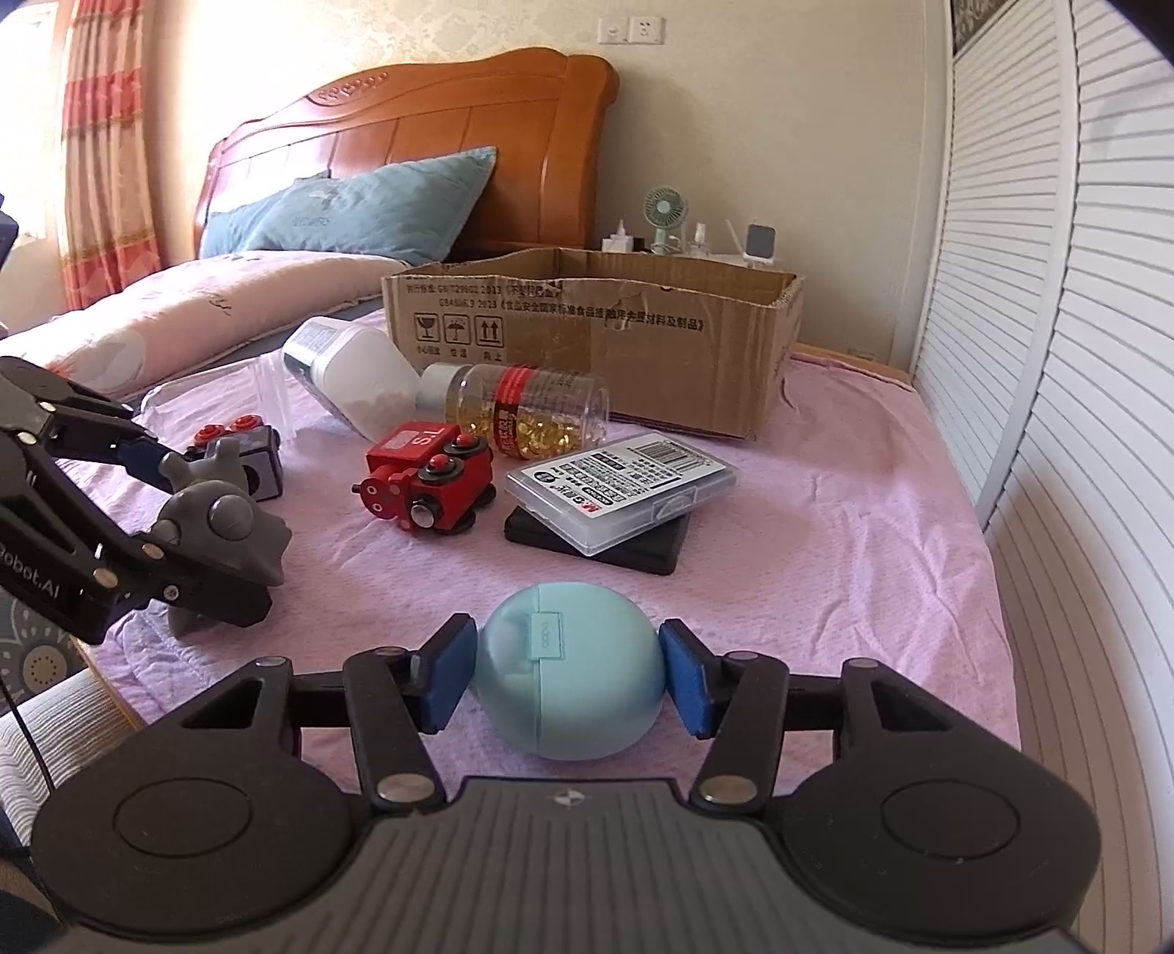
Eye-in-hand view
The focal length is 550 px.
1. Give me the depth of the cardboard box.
29.0 centimetres or so.
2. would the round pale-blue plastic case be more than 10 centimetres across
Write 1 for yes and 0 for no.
0
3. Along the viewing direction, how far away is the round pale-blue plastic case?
Estimated at 11.3 centimetres.
